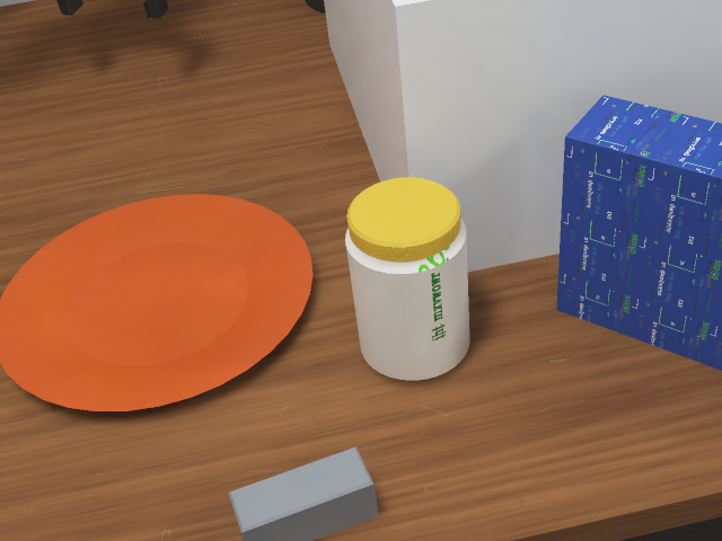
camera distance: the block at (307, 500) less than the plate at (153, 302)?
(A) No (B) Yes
(B)
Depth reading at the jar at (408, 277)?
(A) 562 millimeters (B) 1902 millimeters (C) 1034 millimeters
(A)
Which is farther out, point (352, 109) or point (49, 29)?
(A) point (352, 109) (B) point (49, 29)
(B)
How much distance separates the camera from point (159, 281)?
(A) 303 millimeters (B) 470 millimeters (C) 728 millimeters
(C)
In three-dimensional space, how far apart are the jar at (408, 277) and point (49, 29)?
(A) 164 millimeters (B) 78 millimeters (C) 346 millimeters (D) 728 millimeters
(D)
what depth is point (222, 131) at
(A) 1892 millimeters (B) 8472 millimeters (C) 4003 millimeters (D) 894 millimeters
(D)
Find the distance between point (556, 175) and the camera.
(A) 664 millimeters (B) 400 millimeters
(A)
